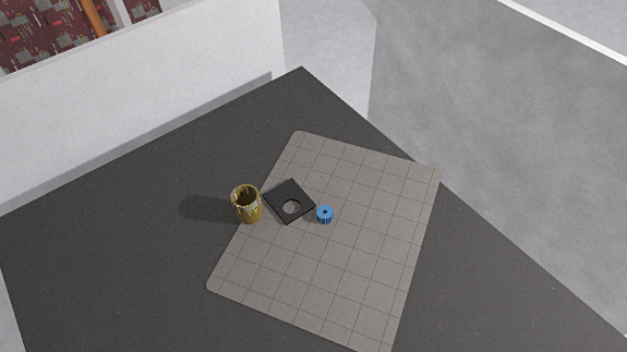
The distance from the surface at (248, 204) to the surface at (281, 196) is 69 mm.
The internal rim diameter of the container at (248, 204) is 45 mm.
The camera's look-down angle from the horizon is 52 degrees.
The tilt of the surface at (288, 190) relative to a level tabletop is 0 degrees.
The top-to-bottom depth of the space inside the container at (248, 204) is 57 mm.
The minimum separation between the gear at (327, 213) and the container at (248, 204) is 105 mm.
